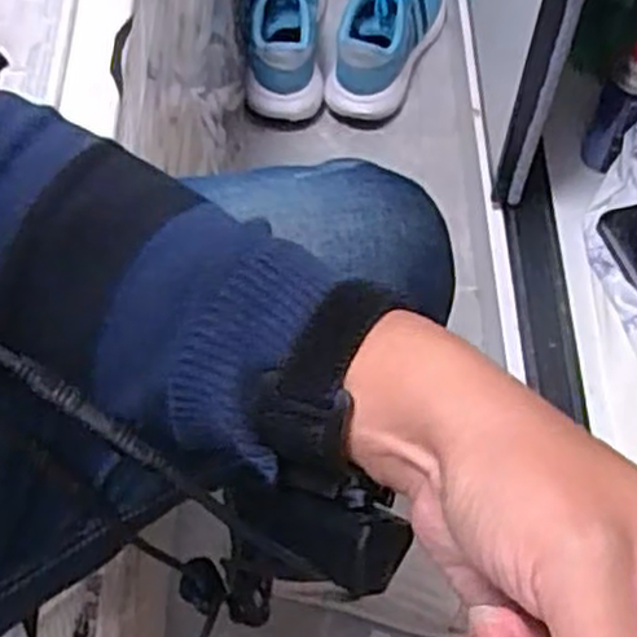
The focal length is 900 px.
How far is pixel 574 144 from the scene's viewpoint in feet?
3.342

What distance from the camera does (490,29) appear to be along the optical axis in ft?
3.519

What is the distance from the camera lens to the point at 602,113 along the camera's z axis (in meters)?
0.980

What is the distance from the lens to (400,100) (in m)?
1.212

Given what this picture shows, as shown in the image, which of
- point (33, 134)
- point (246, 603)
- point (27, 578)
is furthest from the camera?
point (246, 603)

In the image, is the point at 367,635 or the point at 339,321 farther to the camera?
the point at 367,635

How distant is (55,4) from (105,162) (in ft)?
1.142

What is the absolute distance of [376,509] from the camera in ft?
1.100

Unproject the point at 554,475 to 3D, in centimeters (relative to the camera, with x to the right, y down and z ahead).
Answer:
(6.8, 4.5, 25.3)

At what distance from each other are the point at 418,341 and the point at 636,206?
723 millimetres

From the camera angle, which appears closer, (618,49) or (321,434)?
(321,434)

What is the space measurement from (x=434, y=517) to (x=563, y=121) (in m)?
0.821

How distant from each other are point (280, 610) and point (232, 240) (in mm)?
644

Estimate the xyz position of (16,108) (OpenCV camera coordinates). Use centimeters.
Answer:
(-12.0, -8.3, 36.3)

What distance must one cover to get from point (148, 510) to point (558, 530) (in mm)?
259

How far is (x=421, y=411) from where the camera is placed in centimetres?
29.2

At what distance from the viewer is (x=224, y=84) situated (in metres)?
1.116

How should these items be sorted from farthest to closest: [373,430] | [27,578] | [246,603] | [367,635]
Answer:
[367,635]
[246,603]
[27,578]
[373,430]

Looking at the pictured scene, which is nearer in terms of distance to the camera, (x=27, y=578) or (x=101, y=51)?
(x=27, y=578)

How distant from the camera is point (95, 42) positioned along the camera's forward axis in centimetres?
64.0

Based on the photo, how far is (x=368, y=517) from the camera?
13.21 inches

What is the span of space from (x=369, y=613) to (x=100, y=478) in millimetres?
542

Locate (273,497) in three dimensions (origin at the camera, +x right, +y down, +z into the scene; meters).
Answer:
(-0.017, 0.067, 0.332)
